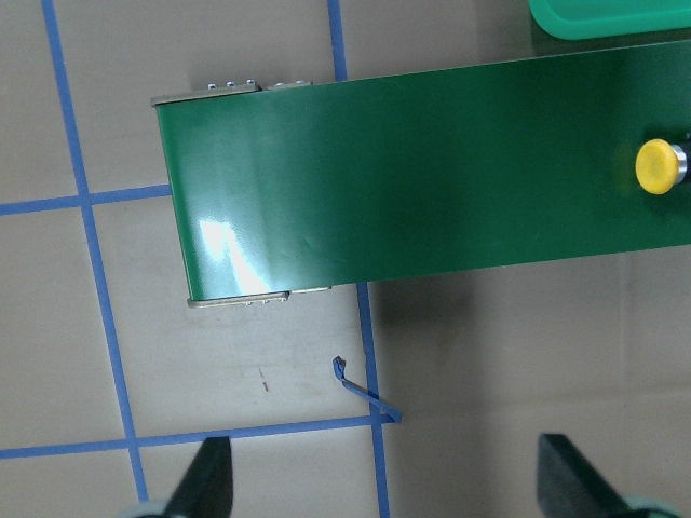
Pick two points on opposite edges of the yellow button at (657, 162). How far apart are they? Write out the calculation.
True span ≈ 3.8 cm
Edge pixels: (657, 139), (657, 193)
Span in pixels = 193 - 139 = 54 px
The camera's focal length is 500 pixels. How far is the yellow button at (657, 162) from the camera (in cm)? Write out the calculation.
Distance = focal length · true span / span in pixels = 500 · 3.8 / 54 = 35.2 cm
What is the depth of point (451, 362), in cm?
47.2
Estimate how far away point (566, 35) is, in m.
0.394
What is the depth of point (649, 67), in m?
0.357
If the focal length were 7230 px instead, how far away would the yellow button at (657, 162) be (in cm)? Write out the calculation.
Distance = focal length · true span / span in pixels = 7230 · 3.8 / 54 = 508.8 cm
